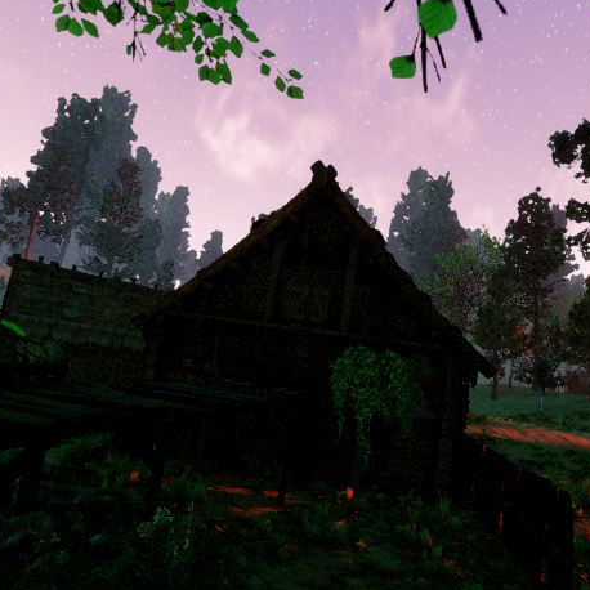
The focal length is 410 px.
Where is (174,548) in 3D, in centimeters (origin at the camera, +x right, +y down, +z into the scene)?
(-99, 211, 332)

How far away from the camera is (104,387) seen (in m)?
5.28

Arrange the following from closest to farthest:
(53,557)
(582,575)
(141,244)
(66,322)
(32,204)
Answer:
(53,557), (582,575), (66,322), (32,204), (141,244)

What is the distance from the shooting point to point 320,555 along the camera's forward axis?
4.98 meters

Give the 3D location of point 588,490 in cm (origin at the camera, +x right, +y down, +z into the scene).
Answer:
(728, 485, 946)

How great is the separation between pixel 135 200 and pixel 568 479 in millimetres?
84072

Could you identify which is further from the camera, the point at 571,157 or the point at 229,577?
the point at 571,157

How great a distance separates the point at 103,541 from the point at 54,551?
1.39ft

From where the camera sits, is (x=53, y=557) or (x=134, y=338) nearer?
(x=53, y=557)

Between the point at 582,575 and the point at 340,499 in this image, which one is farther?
the point at 340,499

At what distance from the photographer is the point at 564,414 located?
32083 mm

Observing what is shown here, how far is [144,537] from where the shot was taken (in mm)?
4010

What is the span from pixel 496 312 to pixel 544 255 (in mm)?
8646

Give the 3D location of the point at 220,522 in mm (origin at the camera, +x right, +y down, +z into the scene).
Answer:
(-999, 3125, 5476)

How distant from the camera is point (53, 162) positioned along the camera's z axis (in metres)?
72.4

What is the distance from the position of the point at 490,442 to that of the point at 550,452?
2.20 meters

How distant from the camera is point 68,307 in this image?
27.4m

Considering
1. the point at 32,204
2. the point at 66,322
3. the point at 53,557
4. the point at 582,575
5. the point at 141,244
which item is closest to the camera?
the point at 53,557

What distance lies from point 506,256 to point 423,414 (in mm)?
46680

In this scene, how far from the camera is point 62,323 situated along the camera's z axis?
25920 mm

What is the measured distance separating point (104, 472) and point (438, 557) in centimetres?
536

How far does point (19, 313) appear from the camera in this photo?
2495cm

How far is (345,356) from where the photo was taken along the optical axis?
10.2 meters
